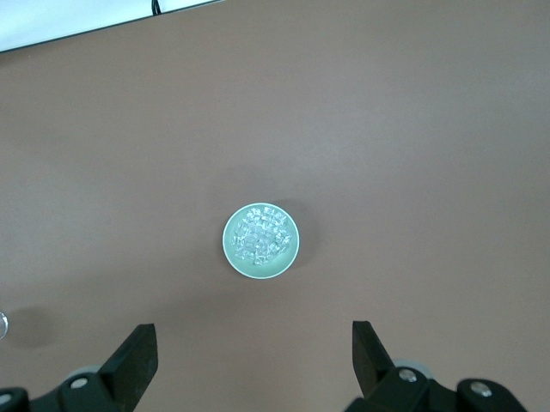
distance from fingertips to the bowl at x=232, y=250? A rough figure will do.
18 in
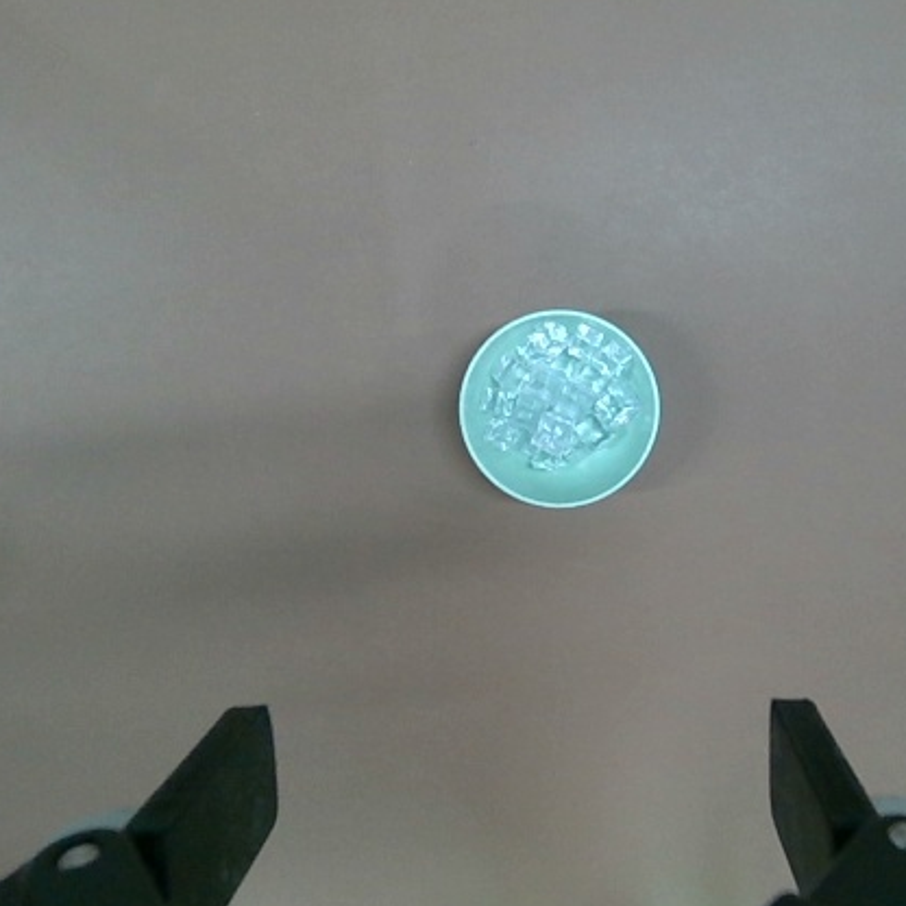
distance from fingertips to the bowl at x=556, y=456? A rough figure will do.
17 in
